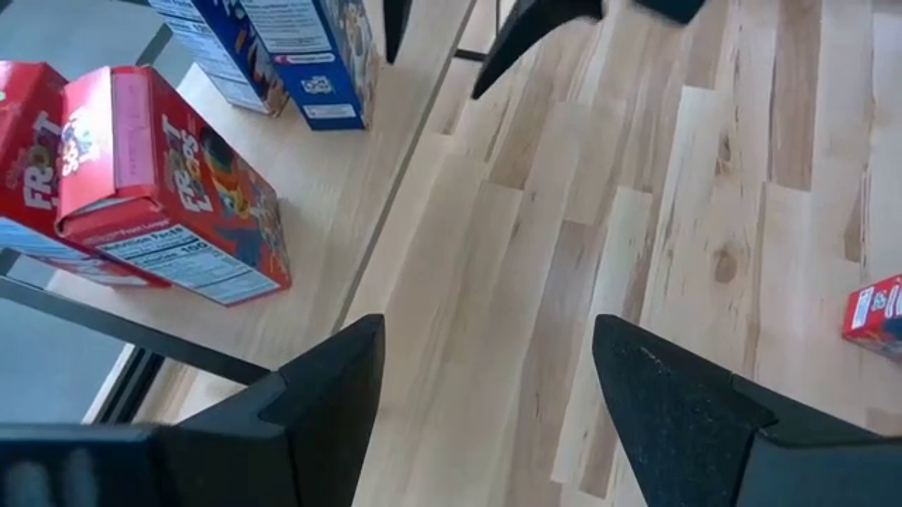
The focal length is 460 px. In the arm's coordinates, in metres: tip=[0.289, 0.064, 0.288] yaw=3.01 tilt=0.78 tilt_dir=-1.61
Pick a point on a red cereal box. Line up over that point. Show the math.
Red cereal box: at (33, 83)
Where the gripper would land: (502, 428)
Error right in the picture ≈ -0.199 m
Error up in the picture ≈ 0.126 m
Picture right, in the arm's axes = (cos(yaw), sin(yaw)) = (cos(3.01), sin(3.01)) = (-0.991, 0.131)
Picture up, in the arm's axes = (-sin(yaw), cos(yaw)) = (-0.131, -0.991)
Move = error right × picture right + error up × picture up = -0.199 × (-0.991, 0.131) + 0.126 × (-0.131, -0.991) = (0.181, -0.151) m
Target = tip + move = (0.289, 0.064) + (0.181, -0.151) = (0.470, -0.087) m
Length of the move = √(0.181² + (-0.151)²) = 0.236 m
Lined up before moving (within 0.02 m)? 0.236 ≥ 0.02, so no
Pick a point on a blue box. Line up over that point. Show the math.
Blue box: at (212, 27)
Where the gripper would land: (502, 428)
Error right in the picture ≈ -0.152 m
Error up in the picture ≈ 0.198 m
Picture right, in the arm's axes = (cos(yaw), sin(yaw)) = (cos(3.01), sin(3.01)) = (-0.991, 0.131)
Picture up, in the arm's axes = (-sin(yaw), cos(yaw)) = (-0.131, -0.991)
Move = error right × picture right + error up × picture up = -0.152 × (-0.991, 0.131) + 0.198 × (-0.131, -0.991) = (0.125, -0.216) m
Target = tip + move = (0.289, 0.064) + (0.125, -0.216) = (0.414, -0.152) m
Length of the move = √(0.125² + (-0.216)²) = 0.250 m
Lined up before moving (within 0.02 m)? 0.250 ≥ 0.02, so no
